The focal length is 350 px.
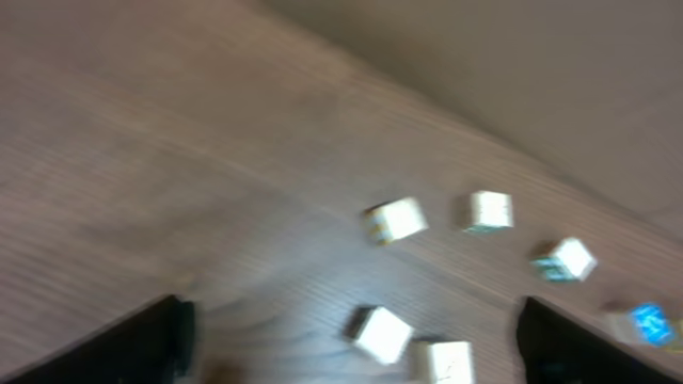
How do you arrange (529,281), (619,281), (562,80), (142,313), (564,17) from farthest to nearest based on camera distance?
(619,281), (529,281), (562,80), (564,17), (142,313)

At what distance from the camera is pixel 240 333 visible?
25.5cm

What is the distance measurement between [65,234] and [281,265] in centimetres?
15.5

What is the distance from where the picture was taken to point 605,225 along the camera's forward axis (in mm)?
383

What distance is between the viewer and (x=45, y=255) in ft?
0.781

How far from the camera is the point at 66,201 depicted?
0.826 ft

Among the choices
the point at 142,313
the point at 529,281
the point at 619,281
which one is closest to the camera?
the point at 142,313

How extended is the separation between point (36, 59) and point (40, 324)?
0.207 meters

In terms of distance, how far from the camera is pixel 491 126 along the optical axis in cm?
37.1

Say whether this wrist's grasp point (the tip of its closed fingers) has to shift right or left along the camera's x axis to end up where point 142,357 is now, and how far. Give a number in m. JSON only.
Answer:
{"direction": "left", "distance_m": 0.045}

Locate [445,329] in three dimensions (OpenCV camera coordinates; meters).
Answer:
(0.089, 0.118, 0.298)

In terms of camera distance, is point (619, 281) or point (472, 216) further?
point (619, 281)

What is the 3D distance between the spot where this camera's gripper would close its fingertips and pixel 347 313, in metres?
0.195

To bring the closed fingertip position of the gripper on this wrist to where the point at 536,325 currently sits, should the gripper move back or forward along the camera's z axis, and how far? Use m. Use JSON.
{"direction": "back", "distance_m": 0.017}

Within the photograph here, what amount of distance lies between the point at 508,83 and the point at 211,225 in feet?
0.948

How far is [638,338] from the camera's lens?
12.66 inches

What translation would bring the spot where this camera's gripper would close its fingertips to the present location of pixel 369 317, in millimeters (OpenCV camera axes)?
(21, 59, 162)

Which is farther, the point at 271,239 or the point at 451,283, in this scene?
the point at 451,283

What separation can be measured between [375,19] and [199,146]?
0.196 metres

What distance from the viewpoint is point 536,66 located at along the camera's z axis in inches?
11.49

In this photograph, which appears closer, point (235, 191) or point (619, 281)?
point (235, 191)

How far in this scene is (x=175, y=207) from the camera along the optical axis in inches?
10.65

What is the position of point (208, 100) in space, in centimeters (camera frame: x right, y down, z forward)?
(-11.8, -8.1, 30.5)

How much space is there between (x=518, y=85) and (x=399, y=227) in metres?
0.174

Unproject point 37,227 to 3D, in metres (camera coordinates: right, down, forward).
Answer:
(-0.215, 0.025, 0.242)

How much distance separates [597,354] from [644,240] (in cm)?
44.2

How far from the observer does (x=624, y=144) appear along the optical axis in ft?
1.046
